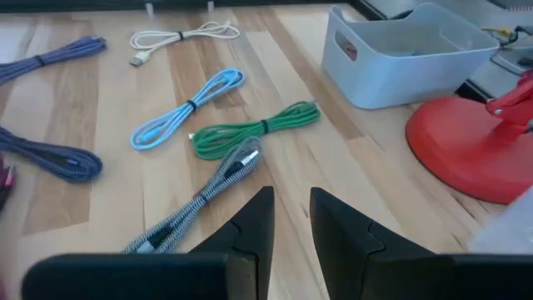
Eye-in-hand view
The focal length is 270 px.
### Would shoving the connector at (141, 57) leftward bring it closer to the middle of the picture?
no

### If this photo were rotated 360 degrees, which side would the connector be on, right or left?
left

